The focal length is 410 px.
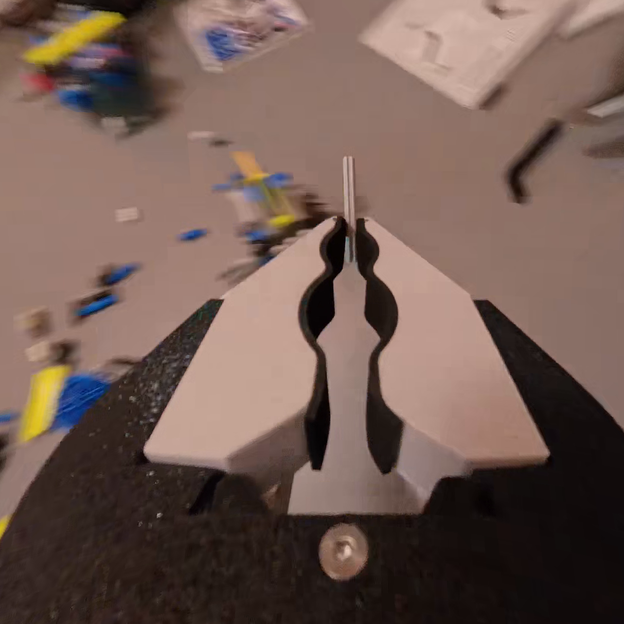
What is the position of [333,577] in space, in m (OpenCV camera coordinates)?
(0.003, 0.030, 0.052)

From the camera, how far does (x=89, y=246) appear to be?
294mm

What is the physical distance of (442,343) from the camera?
0.084 meters

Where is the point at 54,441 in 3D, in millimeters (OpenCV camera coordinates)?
(-147, 72, 266)

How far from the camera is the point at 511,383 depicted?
7.5 centimetres

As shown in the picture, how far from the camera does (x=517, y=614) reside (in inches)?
1.86

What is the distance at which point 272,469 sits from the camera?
73 millimetres

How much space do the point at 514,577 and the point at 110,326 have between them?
0.274 meters

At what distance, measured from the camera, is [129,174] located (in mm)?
304

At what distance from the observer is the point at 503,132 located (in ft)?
0.866

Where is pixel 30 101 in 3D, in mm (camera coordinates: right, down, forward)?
(-222, -171, 335)

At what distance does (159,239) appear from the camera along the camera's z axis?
287mm

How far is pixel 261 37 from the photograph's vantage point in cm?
31.7
